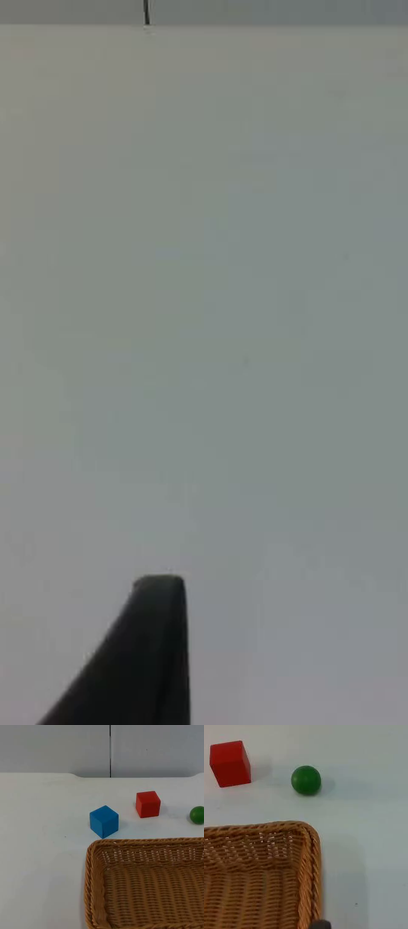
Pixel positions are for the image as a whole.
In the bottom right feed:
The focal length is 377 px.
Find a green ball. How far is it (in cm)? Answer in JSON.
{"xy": [306, 780], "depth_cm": 55.1}
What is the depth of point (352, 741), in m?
0.66
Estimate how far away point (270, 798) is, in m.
0.57
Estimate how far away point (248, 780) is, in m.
0.60
